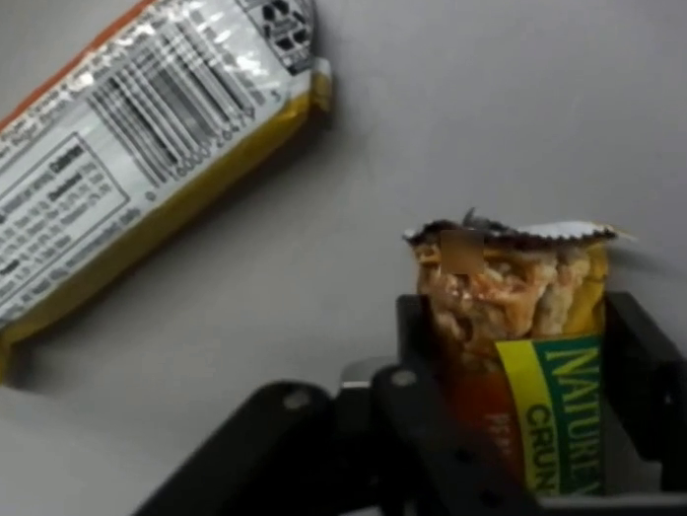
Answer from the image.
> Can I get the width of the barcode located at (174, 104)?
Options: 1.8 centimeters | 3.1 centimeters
3.1 centimeters
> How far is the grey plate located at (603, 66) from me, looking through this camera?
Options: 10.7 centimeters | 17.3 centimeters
17.3 centimeters
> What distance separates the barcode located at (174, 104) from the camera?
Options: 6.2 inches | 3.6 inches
6.2 inches
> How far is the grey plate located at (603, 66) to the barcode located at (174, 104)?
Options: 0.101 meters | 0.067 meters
0.101 meters
